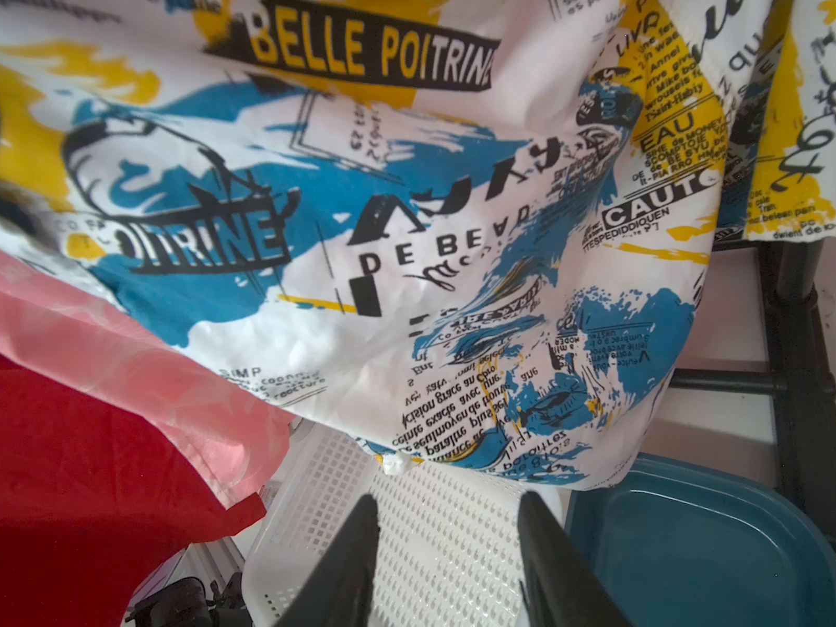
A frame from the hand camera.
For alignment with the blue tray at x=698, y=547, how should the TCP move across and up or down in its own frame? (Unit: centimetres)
21.3 cm to the right, then 21.1 cm down
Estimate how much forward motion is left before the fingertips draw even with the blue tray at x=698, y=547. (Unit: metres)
0.123 m
